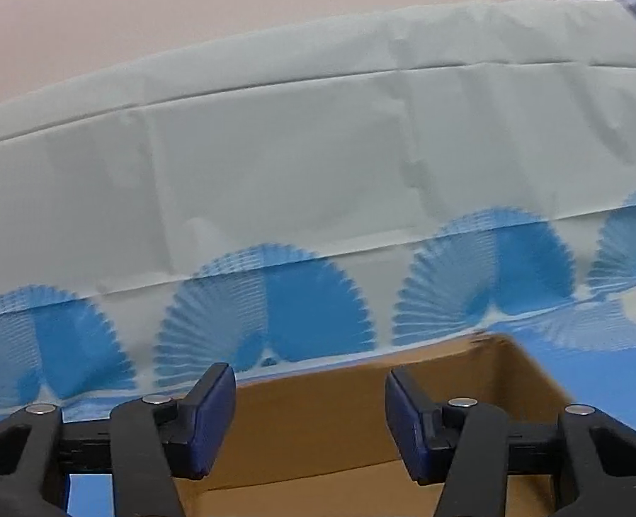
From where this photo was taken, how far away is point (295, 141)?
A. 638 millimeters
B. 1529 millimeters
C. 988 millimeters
A. 638 millimeters
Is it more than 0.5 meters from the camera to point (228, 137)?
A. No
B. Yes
B. Yes
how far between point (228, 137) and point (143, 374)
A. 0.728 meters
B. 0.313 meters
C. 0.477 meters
B. 0.313 meters
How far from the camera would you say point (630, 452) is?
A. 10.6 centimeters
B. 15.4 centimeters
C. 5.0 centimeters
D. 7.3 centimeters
D. 7.3 centimeters
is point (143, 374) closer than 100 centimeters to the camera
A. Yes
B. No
A. Yes
